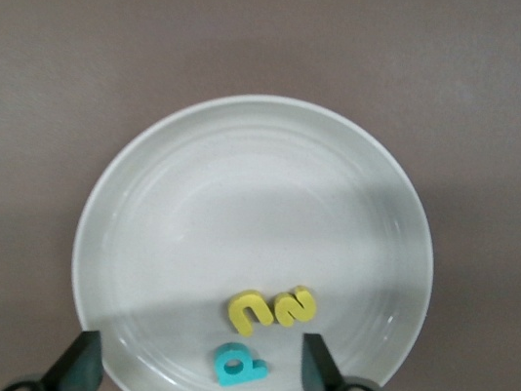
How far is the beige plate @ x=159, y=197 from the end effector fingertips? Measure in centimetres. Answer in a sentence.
From the fingertips, the distance to the beige plate @ x=159, y=197 comes to 9.0 centimeters.
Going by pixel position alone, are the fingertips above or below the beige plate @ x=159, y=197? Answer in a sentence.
The fingertips appear below the beige plate @ x=159, y=197 in the camera image.
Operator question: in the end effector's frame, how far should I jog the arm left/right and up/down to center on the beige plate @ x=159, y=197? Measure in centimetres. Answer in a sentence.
Move the gripper 2.9 centimeters to the left and 5.9 centimeters up.
